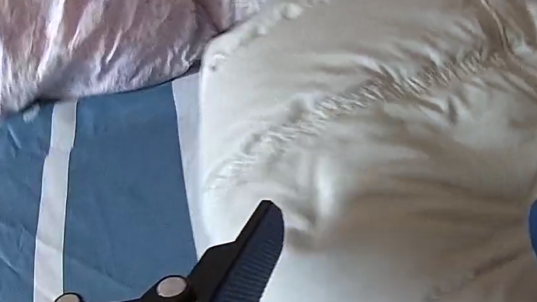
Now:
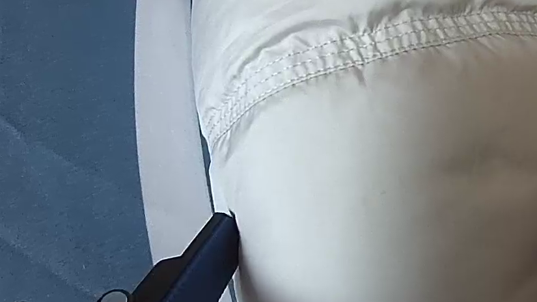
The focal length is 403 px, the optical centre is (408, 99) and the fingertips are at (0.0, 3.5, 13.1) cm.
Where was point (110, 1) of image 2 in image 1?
[171, 202]
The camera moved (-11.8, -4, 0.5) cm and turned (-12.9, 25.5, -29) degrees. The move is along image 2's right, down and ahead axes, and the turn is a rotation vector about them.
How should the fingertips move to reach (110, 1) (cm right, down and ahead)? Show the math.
In image 1: (171, 202)
Lens distortion: too large to triangulate
Estimated depth ≈ 13.4 cm
Right of the camera ≈ -12.7 cm
Down from the camera ≈ -4.2 cm
Offset = (right, down, depth) - fingertips = (-12.7, -4.2, 13.4) - (0.0, 3.5, 13.1) = (-12.7, -7.7, 0.3) cm
Would the fingertips close on that exact spot? no
